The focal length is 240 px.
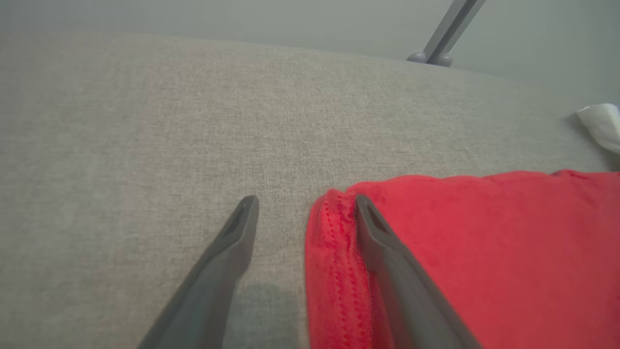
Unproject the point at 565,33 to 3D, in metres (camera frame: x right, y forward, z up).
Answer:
(0.580, 0.496, 0.344)

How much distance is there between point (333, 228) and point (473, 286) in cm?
6.3

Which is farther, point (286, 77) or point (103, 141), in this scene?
point (286, 77)

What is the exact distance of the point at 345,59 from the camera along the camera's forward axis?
0.192 m

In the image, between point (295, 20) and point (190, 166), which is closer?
point (190, 166)

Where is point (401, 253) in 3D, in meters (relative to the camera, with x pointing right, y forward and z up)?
(0.029, 0.076, -0.022)

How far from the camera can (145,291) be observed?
0.079 meters

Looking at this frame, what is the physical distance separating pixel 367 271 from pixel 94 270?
97 millimetres

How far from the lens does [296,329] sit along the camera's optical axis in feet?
0.269

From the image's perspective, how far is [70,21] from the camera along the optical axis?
0.342 meters

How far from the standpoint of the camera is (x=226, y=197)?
103mm

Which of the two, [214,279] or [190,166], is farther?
[190,166]

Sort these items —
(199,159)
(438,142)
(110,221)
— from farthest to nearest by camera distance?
1. (438,142)
2. (199,159)
3. (110,221)

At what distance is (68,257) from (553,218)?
22.2cm

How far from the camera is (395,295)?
0.067 metres

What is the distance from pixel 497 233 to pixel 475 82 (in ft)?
0.561

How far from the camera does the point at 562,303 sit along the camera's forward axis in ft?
0.320

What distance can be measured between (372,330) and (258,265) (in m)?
0.046

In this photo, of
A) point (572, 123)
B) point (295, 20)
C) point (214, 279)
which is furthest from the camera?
point (295, 20)

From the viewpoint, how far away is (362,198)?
10.4 cm

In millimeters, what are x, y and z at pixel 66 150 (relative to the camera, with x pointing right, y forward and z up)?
(-109, 100, 15)

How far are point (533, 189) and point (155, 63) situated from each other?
0.238 metres

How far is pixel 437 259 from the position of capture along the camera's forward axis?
0.100 m
